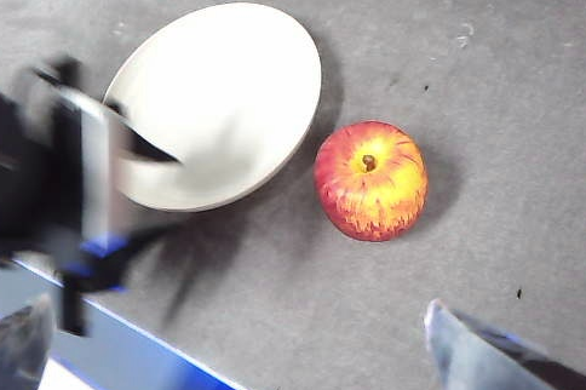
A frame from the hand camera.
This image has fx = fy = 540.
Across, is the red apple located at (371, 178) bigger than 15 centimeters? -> No
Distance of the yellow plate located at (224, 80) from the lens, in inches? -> 19.1 inches
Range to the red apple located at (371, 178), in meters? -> 0.323 meters
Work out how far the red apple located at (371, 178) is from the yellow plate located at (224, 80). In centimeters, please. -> 20.9 centimeters
